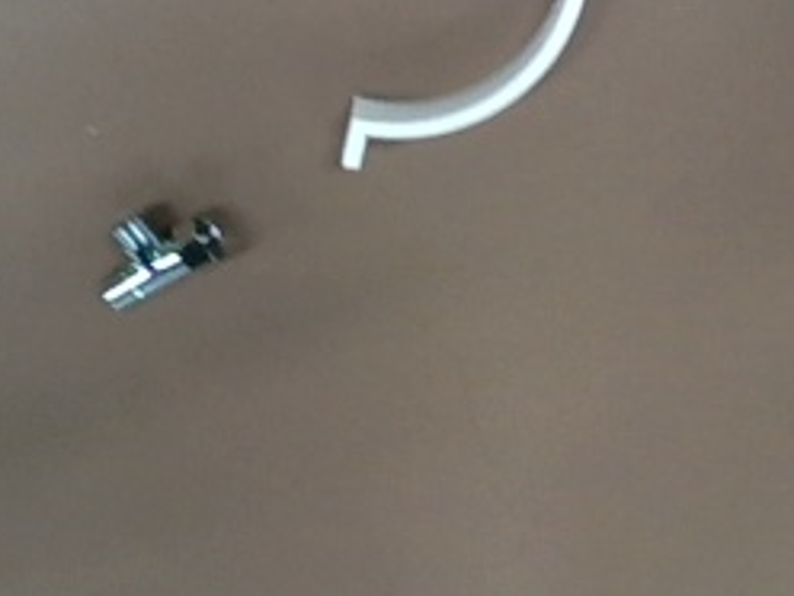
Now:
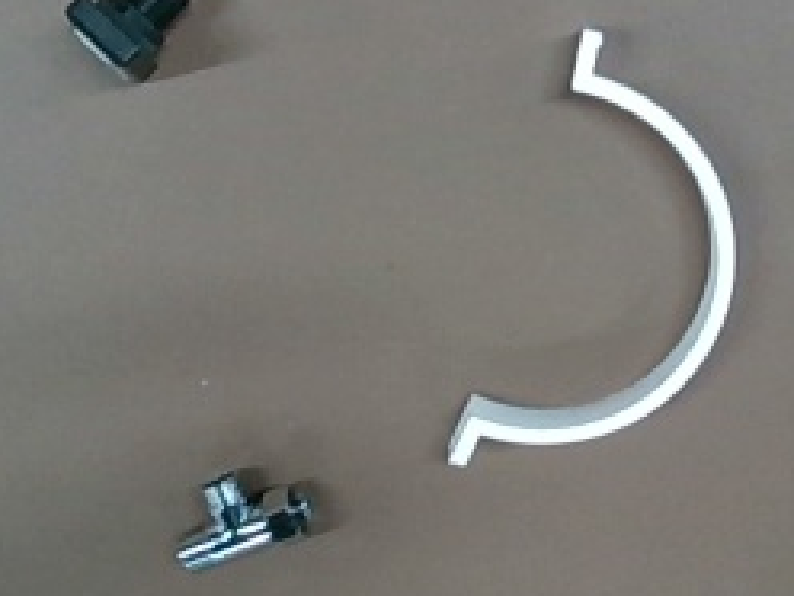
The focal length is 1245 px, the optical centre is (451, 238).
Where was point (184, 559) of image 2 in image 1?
[111, 300]
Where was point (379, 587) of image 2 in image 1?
[301, 296]
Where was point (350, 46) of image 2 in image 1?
out of view
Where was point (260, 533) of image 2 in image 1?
[178, 265]
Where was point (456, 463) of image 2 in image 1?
[350, 167]
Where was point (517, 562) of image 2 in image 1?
[427, 251]
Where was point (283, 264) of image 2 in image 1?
out of view
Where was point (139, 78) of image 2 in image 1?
out of view
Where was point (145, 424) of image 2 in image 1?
[42, 180]
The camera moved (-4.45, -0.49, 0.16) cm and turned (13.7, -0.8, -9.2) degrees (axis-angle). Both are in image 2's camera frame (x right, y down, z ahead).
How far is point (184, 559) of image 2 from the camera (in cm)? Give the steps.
Match in image 1: (111, 300)
Lens distortion: small
Without the rotation = (111, 300) rotated by (-13.7, 0.8, 9.2) degrees = (88, 549)
Disparity in x = 88 − 184 = -96 px
Pixels from centre = 88 − 451 = -363 px
Depth = (focal length × move right − pixels from centre × move ahead) ÷ disparity = (1245 × (-4.45) − (-363) × 0.16) ÷ (-96) = (-5540.25 − (-58.08)) ÷ (-96) = -5482.17 ÷ (-96) = 57.1 cm
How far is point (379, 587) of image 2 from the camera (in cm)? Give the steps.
Match in image 1: (301, 296)
Lens distortion: small
Without the rotation = (301, 296) rotated by (-13.7, 0.8, 9.2) degrees = (281, 577)
Disparity in x = 281 − 379 = -98 px
Pixels from centre = 281 − 451 = -170 px
Depth = (focal length × move right − pixels from centre × move ahead) ÷ disparity = (1245 × (-4.45) − (-170) × 0.16) ÷ (-98) = (-5540.25 − (-27.2)) ÷ (-98) = -5513.05 ÷ (-98) = 56.3 cm
